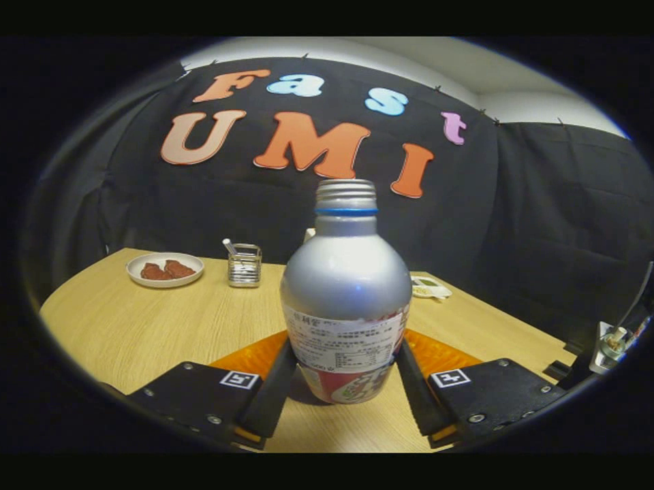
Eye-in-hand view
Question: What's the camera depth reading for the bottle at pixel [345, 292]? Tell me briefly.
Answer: Maybe 8.3 centimetres.

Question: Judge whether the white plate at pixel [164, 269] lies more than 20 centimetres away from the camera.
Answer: yes

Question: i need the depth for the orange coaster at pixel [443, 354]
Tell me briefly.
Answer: Estimated at 8.9 centimetres.

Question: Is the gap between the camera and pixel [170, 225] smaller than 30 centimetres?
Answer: no

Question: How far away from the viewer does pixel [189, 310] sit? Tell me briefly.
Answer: Looks like 31.0 centimetres.

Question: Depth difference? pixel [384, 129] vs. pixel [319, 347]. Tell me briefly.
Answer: Pixel [384, 129] is 50.3 centimetres farther back.

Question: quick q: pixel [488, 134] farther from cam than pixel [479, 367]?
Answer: yes

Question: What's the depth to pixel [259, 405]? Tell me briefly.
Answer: Around 6.0 centimetres.

